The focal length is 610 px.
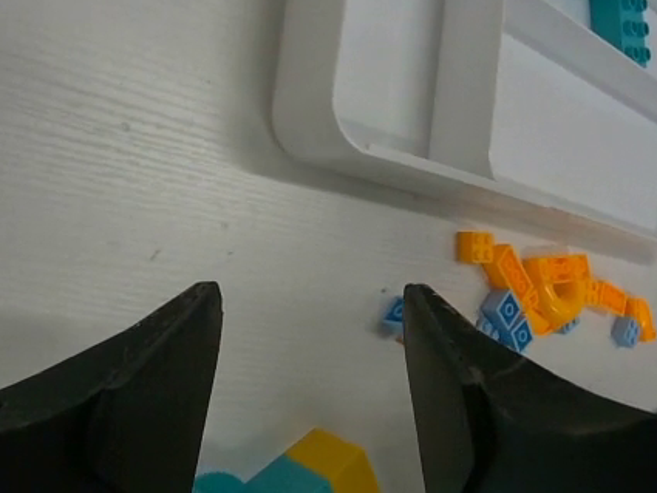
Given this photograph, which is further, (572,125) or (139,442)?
(572,125)

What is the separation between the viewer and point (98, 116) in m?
0.203

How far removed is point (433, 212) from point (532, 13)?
0.116 metres

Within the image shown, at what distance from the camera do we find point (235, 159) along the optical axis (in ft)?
0.768

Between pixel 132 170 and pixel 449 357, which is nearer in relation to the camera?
pixel 449 357

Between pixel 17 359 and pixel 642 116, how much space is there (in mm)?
416

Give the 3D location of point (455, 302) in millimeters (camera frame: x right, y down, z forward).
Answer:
(65, 28, 310)

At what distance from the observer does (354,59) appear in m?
0.265

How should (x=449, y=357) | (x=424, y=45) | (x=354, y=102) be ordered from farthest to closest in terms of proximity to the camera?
(x=424, y=45) > (x=354, y=102) > (x=449, y=357)

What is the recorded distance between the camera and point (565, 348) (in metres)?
0.370

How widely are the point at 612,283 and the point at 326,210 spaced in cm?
24.5

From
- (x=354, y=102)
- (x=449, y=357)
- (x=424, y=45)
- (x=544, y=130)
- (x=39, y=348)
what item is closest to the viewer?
(x=449, y=357)

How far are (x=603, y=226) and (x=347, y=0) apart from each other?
208mm

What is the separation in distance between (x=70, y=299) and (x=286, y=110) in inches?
4.00

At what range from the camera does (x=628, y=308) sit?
407 millimetres

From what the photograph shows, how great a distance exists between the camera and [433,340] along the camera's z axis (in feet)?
0.365

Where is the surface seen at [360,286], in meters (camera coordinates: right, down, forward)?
(0.015, 0.018, 0.272)

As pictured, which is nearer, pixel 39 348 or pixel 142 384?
pixel 142 384

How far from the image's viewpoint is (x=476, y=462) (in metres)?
0.080

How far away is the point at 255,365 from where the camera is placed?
9.48 inches

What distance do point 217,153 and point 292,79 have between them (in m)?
0.040

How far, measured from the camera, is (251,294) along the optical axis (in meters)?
0.239

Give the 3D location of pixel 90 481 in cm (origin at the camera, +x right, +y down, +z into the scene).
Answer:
(-2.9, 2.9, 7.5)
